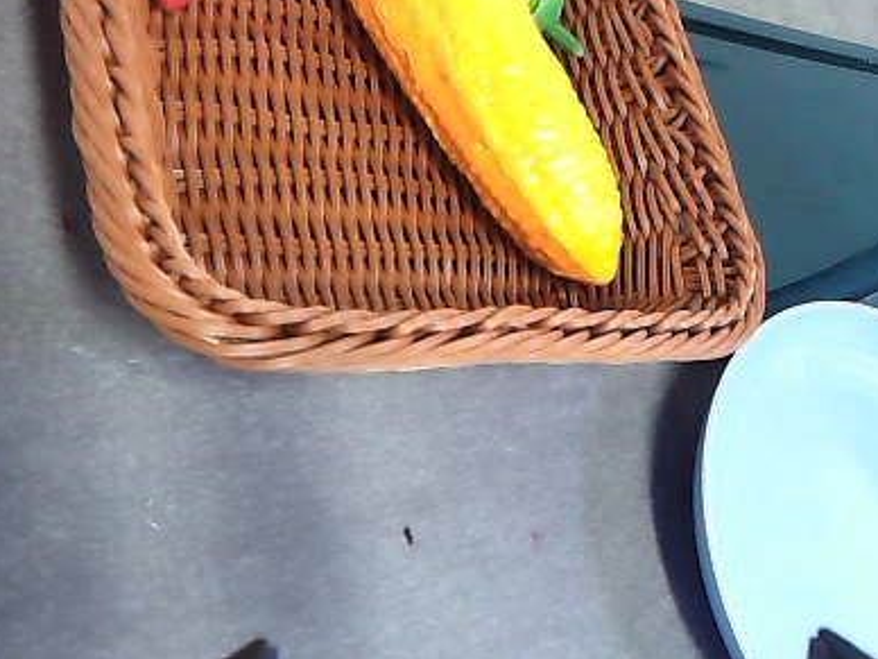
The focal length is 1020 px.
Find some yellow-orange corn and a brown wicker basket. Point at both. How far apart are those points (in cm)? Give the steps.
Yellow-orange corn: at (483, 64), depth ~ 31.0 cm
Brown wicker basket: at (460, 334), depth ~ 26.0 cm
Difference across the image ~ 8.5 cm
Depth difference = 31.0 - 26.0 = 5.0 cm
Straight-line distance = sqrt(difference across the image**2 + depth difference**2) = sqrt(8.5**2 + 5.0**2) = 9.9 cm
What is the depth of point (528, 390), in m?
0.343
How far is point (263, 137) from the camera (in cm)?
31.0
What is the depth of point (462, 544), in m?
0.309
